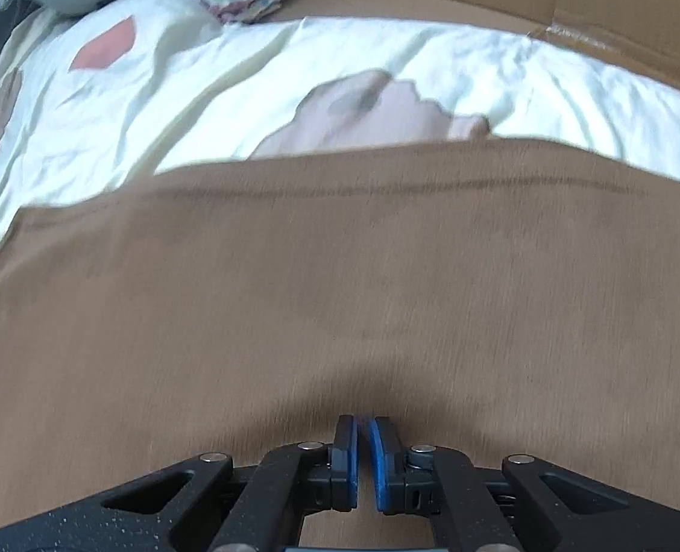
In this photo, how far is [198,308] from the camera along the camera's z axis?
20.4 centimetres

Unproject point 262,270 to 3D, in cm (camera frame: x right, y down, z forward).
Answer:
(-3.6, -0.3, 20.6)

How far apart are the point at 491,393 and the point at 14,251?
0.323 m

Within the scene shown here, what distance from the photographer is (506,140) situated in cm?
21.0

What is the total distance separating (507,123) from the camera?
0.245 metres

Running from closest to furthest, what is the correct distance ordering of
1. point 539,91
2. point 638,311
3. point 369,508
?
point 369,508 → point 638,311 → point 539,91

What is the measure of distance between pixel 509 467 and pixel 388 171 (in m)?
0.164

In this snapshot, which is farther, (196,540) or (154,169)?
(154,169)

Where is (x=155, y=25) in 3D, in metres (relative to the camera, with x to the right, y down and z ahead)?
(-0.179, -0.243, 0.354)

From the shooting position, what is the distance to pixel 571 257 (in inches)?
6.82

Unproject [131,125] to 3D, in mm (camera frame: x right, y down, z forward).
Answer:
(-169, -125, 322)

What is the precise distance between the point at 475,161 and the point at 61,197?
11.81 inches

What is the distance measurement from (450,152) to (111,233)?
7.70 inches

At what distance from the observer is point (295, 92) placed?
296 millimetres

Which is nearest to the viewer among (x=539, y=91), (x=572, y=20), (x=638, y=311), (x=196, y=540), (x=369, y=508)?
(x=196, y=540)

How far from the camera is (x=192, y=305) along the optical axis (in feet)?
0.675

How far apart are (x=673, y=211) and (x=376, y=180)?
0.150 metres

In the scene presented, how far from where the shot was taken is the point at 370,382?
0.550 feet

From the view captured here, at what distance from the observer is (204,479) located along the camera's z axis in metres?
0.075

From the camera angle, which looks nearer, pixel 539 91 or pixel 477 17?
pixel 539 91

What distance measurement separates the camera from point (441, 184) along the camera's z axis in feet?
0.677

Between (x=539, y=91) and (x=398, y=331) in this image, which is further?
(x=539, y=91)

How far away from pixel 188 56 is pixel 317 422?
349 millimetres
